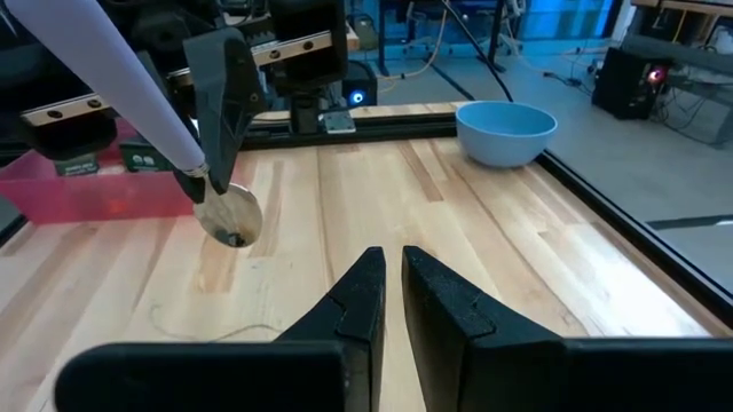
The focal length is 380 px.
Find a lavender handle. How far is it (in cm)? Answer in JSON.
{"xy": [70, 24], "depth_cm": 8.8}
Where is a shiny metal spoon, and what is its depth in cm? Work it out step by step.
Pixel: (227, 213)
Edge pixels: (204, 202), (261, 228)
Span in the image = √((261 − 204)² + (228 − 202)²) = 63 px
Actual span ≈ 3.2 cm
Distance = focal length × actual span / span in the image = 380 × 3.2 / 63 = 19.3 cm
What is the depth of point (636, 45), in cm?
302.7
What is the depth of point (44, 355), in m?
0.311
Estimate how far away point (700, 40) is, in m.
2.821
